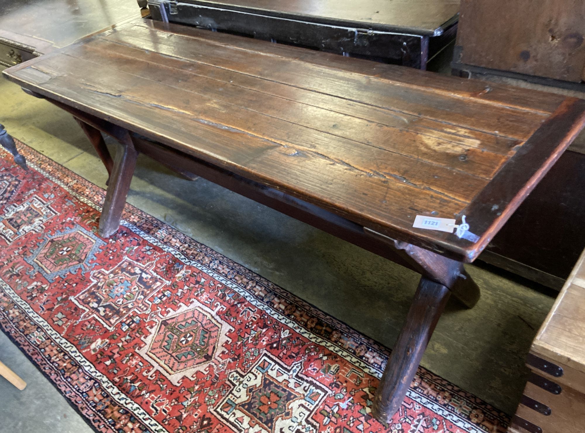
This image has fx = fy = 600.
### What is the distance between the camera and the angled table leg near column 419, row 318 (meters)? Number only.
1.93

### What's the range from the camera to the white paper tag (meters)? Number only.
1.53

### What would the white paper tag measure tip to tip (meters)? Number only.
0.10

